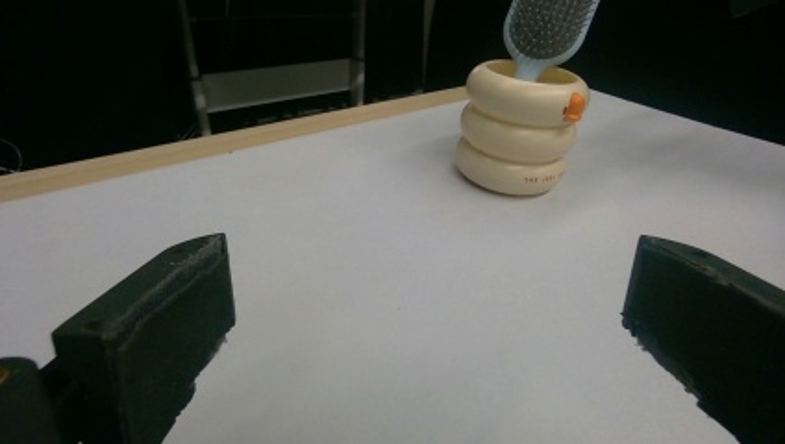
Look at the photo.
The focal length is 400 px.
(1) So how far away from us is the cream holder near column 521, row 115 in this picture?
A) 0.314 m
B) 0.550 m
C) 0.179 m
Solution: A) 0.314 m
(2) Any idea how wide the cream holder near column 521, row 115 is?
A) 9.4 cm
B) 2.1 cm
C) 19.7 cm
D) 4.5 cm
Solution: A) 9.4 cm
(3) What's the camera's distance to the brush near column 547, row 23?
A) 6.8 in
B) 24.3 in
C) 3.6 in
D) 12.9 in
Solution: D) 12.9 in
